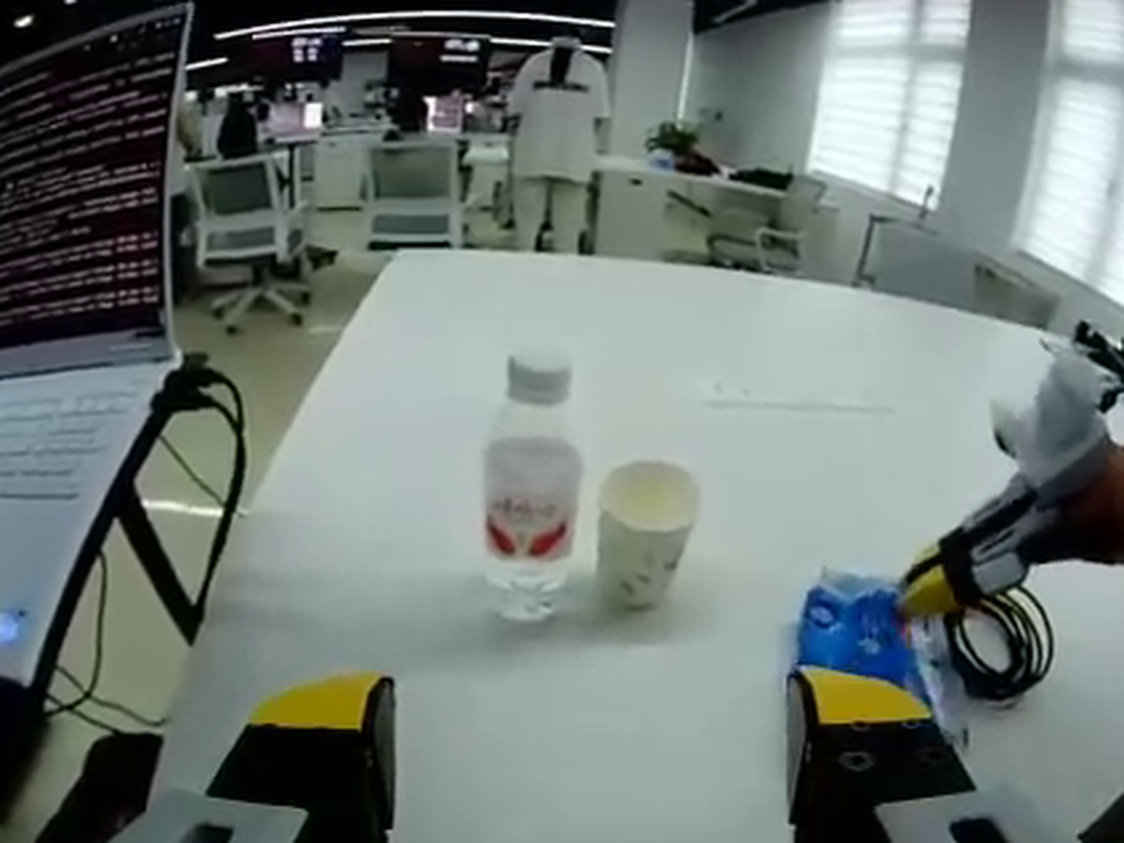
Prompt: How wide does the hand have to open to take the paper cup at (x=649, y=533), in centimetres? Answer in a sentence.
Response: A gripper closing on the paper cup at (x=649, y=533) needs an opening of about 5.6 centimetres.

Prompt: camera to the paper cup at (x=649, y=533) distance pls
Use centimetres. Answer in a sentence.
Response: Measured from the camera, the paper cup at (x=649, y=533) is 32.8 centimetres away.

